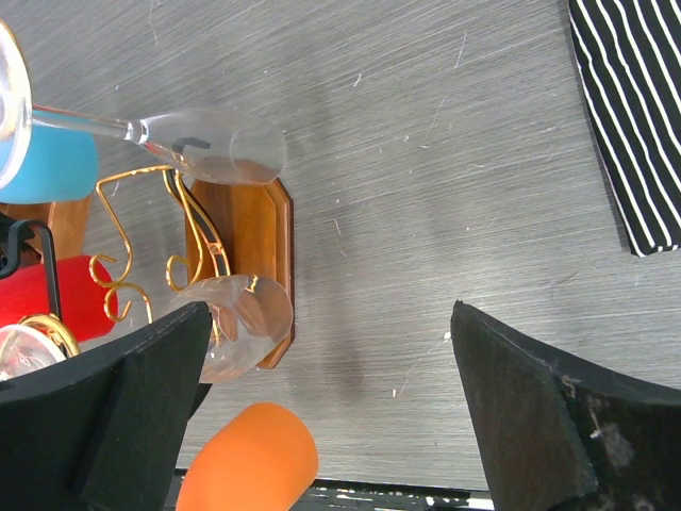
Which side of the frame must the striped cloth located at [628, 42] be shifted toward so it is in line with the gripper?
left

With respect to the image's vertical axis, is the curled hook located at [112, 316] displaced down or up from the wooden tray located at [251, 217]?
down

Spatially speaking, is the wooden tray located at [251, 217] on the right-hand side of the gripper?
no

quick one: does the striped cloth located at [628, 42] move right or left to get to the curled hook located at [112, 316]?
left

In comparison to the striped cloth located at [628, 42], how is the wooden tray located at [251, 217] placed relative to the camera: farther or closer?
farther

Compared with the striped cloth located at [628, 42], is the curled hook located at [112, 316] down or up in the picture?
down

